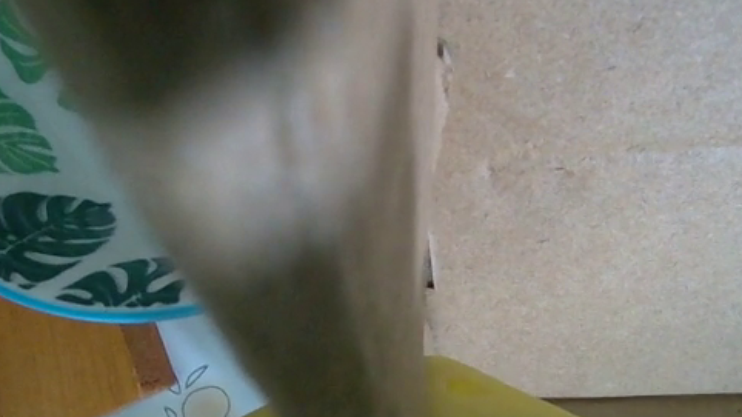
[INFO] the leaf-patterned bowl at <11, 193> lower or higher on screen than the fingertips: Higher.
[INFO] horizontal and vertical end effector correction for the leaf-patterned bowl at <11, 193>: 84 mm left and 13 mm up.
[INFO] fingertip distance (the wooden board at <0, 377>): 109 mm.
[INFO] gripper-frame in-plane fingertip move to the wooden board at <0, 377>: 97 mm left and 35 mm down.
